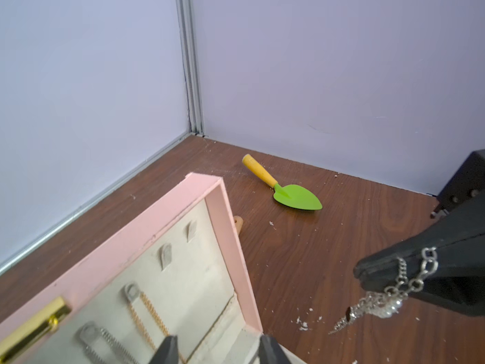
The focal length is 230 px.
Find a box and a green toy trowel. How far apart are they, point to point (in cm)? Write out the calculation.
Box: pixel (163, 280), depth ≈ 15.2 cm
Green toy trowel: pixel (292, 195), depth ≈ 48.1 cm
Difference in the image plane ≈ 20.4 cm
Depth difference = 48.1 − 15.2 = 32.9 cm
Straight-line distance = √(difference in the image plane² + depth difference²) = √(20.4² + 32.9²) = 38.7 cm
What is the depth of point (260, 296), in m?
0.342
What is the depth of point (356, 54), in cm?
46.8
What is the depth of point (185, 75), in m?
0.671
